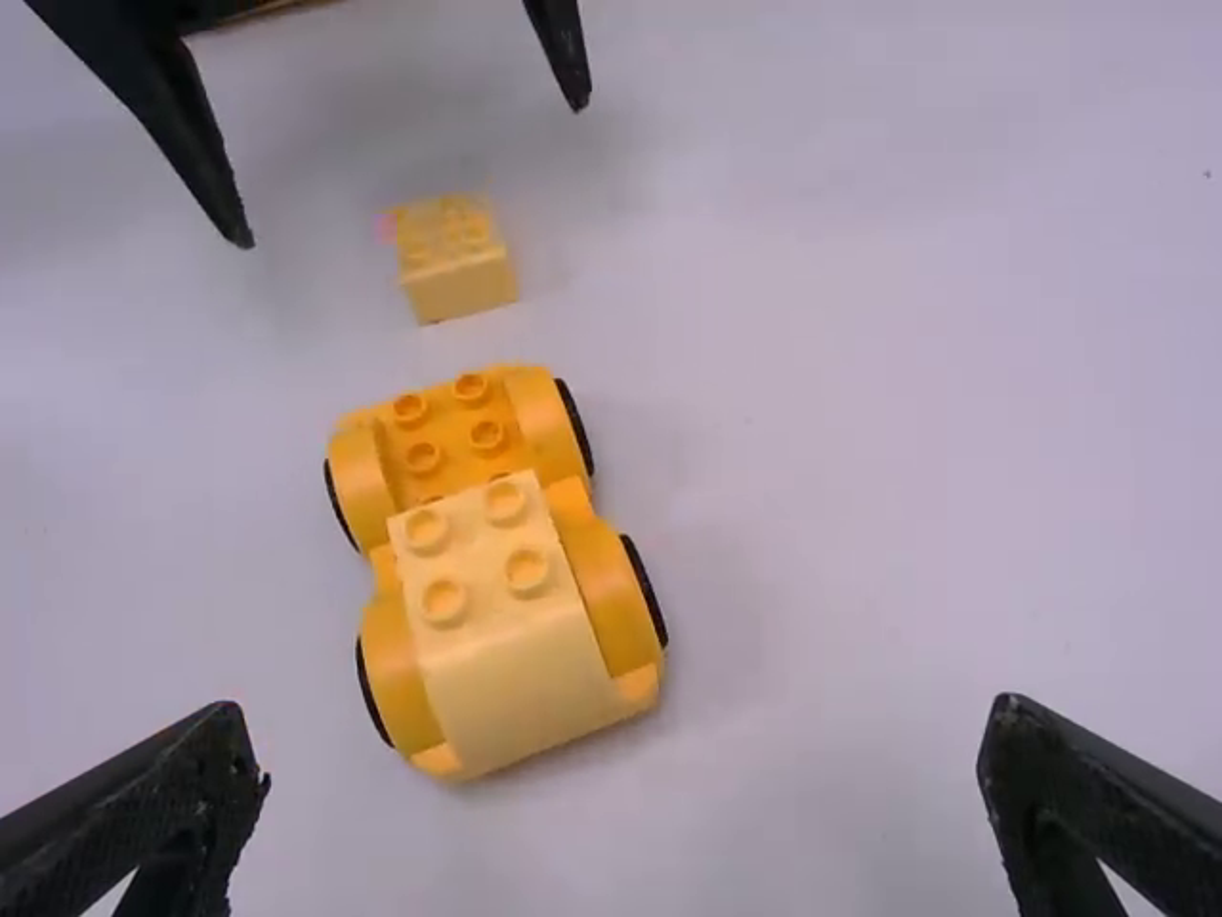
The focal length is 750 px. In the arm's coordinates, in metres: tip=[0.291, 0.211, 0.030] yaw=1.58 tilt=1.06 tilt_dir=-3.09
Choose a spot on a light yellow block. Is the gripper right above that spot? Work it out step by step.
Light yellow block: at (516, 679)
Going straight down, the gripper lands at: (646, 831)
Offset right in the picture ~ -0.021 m
Offset up in the picture ~ 0.020 m
Picture right, in the arm's axes = (cos(yaw), sin(yaw)) = (cos(1.58), sin(1.58)) = (-0.009, 1.000)
Picture up, in the arm's axes = (-sin(yaw), cos(yaw)) = (-1.000, -0.009)
Move = offset right * picture right + offset up * picture up = -0.021 * (-0.009, 1.000) + 0.020 * (-1.000, -0.009) = (-0.020, -0.021) m
Goal = tip + move = (0.291, 0.211) + (-0.020, -0.021) = (0.271, 0.190) m
Distance to move = sqrt((-0.020)**2 + (-0.021)**2) = 0.029 m
Lined up (within 0.02 m)? 0.029 >= 0.02, so no
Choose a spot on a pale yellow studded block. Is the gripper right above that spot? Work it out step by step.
Pale yellow studded block: at (455, 272)
Going straight down, the gripper lands at: (646, 831)
Offset right in the picture ~ -0.051 m
Offset up in the picture ~ 0.147 m
Picture right, in the arm's axes = (cos(yaw), sin(yaw)) = (cos(1.58), sin(1.58)) = (-0.009, 1.000)
Picture up, in the arm's axes = (-sin(yaw), cos(yaw)) = (-1.000, -0.009)
Move = offset right * picture right + offset up * picture up = -0.051 * (-0.009, 1.000) + 0.147 * (-1.000, -0.009) = (-0.147, -0.052) m
Goal = tip + move = (0.291, 0.211) + (-0.147, -0.052) = (0.144, 0.159) m
Distance to move = sqrt((-0.147)**2 + (-0.052)**2) = 0.156 m
Lined up (within 0.02 m)? 0.156 >= 0.02, so no
